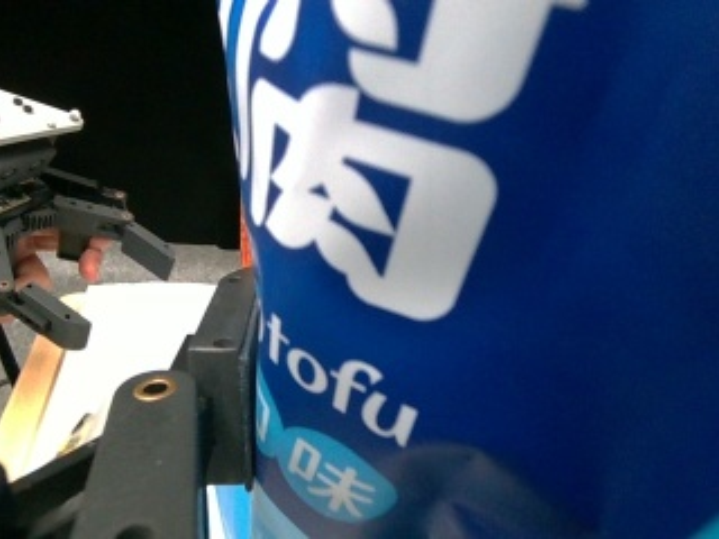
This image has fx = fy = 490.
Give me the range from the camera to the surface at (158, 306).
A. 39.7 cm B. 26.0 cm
A. 39.7 cm
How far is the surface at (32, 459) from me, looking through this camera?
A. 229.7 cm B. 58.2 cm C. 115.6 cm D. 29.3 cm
D. 29.3 cm
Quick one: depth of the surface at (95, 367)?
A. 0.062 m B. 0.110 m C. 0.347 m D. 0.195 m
C. 0.347 m
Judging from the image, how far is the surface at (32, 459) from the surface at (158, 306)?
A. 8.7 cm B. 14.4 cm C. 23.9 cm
B. 14.4 cm
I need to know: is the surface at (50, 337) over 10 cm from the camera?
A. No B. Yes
B. Yes
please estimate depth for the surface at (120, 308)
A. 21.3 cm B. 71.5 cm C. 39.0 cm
C. 39.0 cm
